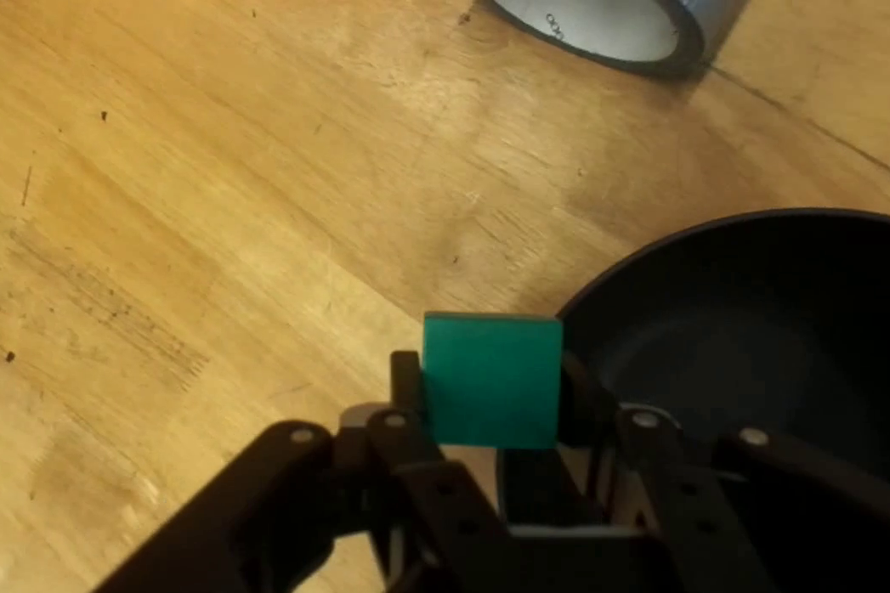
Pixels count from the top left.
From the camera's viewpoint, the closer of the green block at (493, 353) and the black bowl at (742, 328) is the green block.
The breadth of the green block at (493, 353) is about 3 cm.
